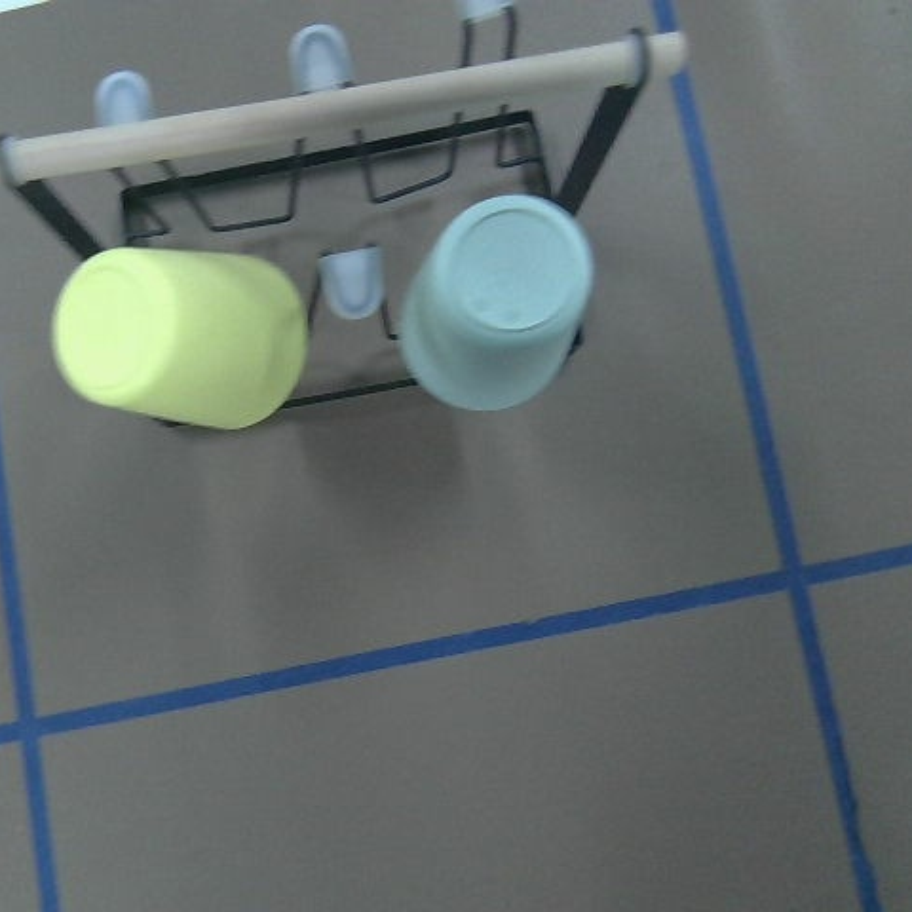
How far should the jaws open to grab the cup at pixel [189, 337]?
I'd put it at 2.4 in.

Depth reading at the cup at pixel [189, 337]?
11.7 in from the camera.

